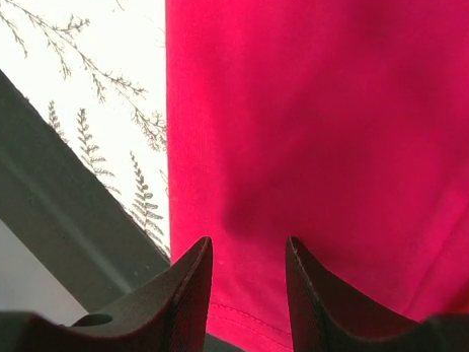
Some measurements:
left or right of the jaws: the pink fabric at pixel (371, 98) right
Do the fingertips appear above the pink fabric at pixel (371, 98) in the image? no
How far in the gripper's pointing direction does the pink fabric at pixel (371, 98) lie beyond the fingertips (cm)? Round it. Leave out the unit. 1
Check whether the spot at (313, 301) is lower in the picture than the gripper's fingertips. yes
